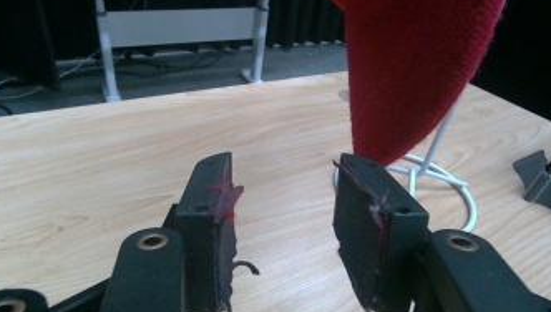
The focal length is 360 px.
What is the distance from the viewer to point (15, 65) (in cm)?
145.7

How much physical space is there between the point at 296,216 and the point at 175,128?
184 mm

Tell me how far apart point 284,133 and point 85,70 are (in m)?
1.807

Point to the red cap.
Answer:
(414, 55)

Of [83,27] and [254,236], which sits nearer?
[254,236]

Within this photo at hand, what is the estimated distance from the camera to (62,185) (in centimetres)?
30.9

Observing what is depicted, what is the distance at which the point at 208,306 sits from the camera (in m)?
0.078

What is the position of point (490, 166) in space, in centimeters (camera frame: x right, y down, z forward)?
(25.0, 1.3, 43.5)

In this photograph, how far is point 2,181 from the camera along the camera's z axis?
0.302 metres

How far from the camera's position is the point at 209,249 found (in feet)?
0.244

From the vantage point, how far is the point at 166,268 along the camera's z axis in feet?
0.201

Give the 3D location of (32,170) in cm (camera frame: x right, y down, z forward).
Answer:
(-22.6, 1.3, 31.9)

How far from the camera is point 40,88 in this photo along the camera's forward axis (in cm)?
165.0

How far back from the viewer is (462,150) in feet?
1.505

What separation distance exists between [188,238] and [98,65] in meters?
2.136

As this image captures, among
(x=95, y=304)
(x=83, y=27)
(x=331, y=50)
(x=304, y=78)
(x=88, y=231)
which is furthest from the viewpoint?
(x=331, y=50)

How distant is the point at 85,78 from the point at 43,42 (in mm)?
501

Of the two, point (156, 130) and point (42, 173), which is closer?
point (42, 173)
